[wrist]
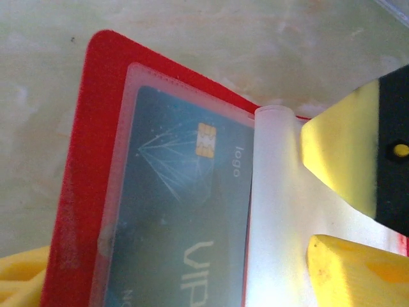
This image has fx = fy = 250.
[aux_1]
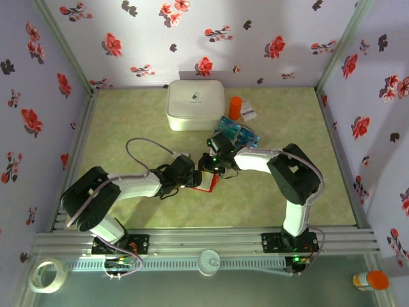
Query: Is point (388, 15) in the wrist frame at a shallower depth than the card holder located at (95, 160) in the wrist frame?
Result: Nope.
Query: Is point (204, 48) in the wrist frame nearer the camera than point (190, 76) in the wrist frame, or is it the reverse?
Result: Point (190, 76) in the wrist frame.
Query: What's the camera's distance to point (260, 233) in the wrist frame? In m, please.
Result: 0.094m.
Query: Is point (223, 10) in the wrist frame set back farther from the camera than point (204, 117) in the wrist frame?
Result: Yep.
